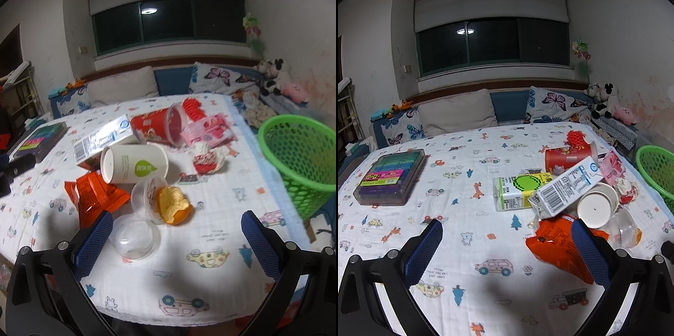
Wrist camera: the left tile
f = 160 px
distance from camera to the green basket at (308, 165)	36.0 cm.
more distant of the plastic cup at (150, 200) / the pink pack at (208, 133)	The pink pack.
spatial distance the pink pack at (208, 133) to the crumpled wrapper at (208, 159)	9.8 cm.
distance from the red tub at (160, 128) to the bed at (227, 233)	22.3 cm.
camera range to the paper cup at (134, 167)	20.9 cm.
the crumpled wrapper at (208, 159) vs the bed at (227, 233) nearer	The bed.
